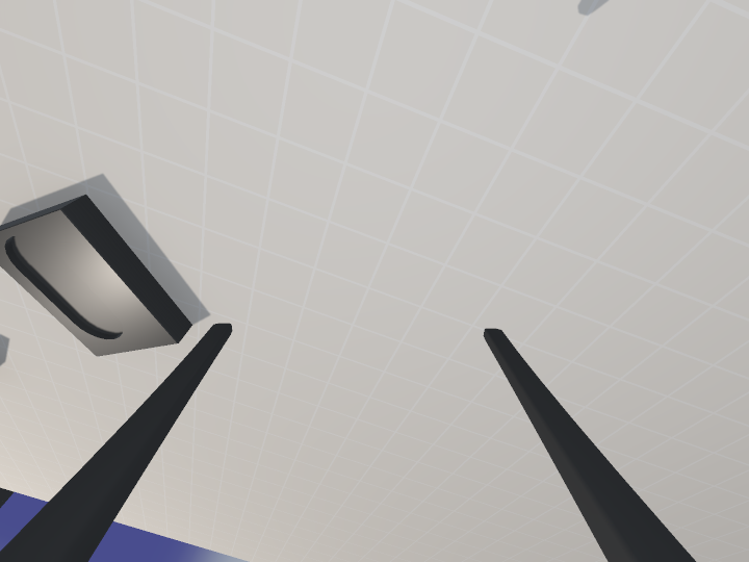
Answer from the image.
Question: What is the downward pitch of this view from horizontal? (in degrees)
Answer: Roughly 52 degrees.

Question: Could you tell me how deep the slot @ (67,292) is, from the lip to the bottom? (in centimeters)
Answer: Roughly 0.5 centimetres.

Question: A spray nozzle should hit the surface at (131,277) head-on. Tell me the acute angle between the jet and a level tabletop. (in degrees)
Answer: Roughly 0 degrees.

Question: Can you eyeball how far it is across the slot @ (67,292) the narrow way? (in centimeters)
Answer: Roughly 3.9 centimetres.

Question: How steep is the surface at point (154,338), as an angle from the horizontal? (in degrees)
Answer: Roughly 0 degrees.

